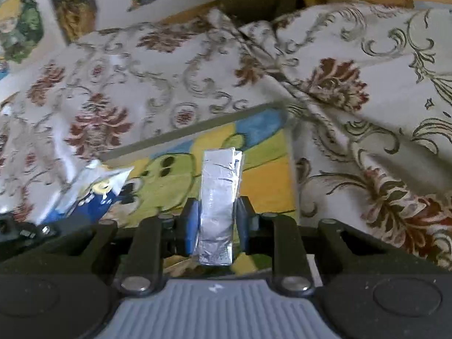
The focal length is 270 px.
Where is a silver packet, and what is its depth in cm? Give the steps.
Pixel: (222, 166)
Opposite edges: (212, 265), (223, 149)
Size in pixels = √((223 - 212)² + (265 - 149)²) = 117 px
Actual size ≈ 5.7 cm
Distance from the camera = focal length × actual size / size in pixels = 270 × 5.7 / 117 = 13.2 cm
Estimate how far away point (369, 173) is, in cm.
19.5
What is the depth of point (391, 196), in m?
0.169
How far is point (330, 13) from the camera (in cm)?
38.0
